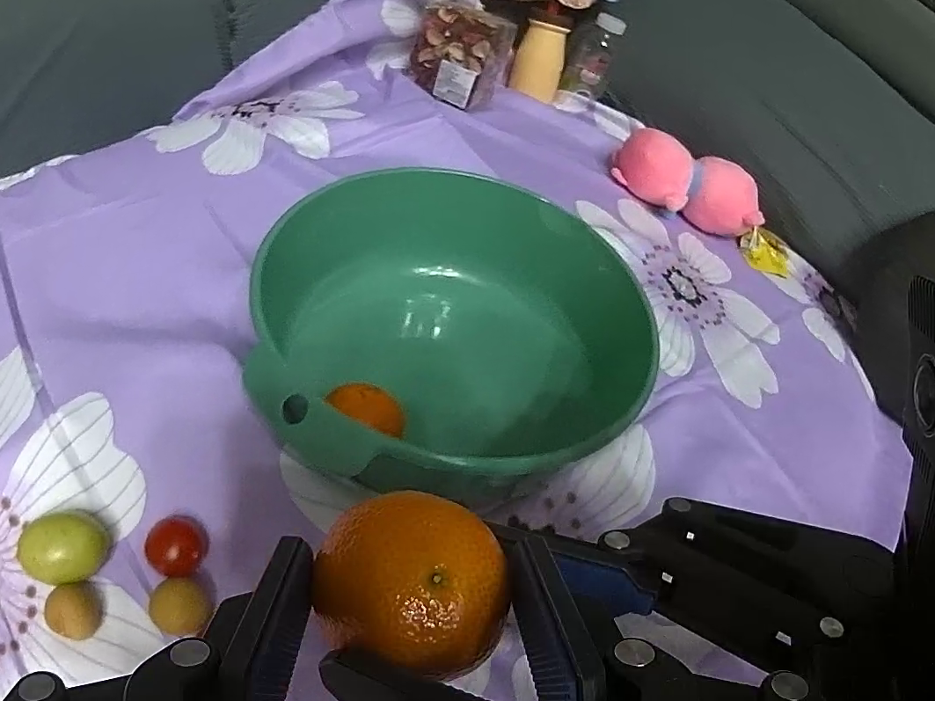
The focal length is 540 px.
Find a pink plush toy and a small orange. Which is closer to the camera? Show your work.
Pink plush toy: pixel (716, 195), depth ~ 49.1 cm
Small orange: pixel (408, 568), depth ~ 10.3 cm
Comparison: 10.3 < 49.1
Closer: small orange
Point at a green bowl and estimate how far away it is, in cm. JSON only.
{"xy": [462, 294], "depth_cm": 35.0}
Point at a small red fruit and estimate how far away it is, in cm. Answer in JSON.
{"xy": [173, 548], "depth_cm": 21.6}
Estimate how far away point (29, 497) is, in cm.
21.6
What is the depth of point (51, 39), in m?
0.343
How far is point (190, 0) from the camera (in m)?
0.412
